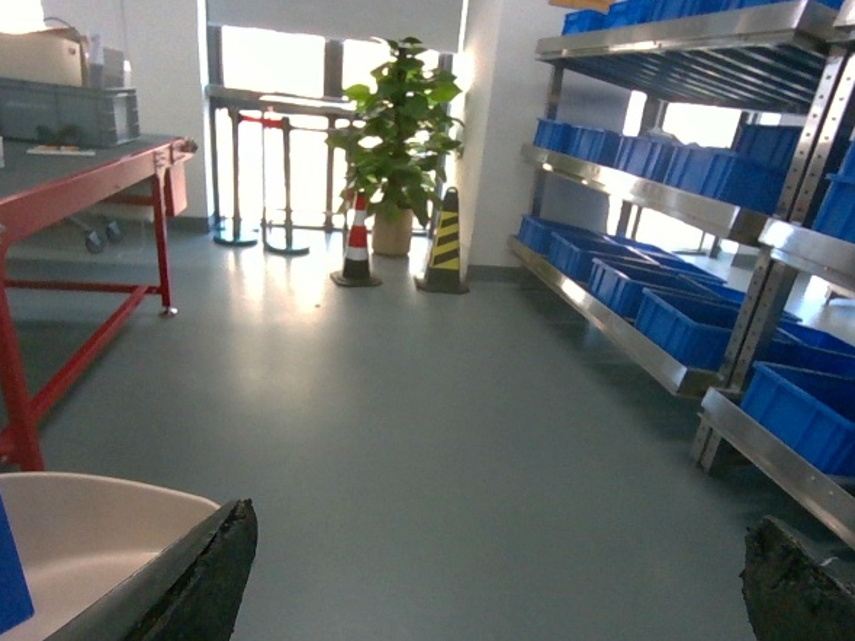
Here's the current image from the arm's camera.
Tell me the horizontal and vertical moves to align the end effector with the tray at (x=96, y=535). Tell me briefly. You'd go 183 millimetres left and 153 millimetres down.
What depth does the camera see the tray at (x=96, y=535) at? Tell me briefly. 289 millimetres from the camera.
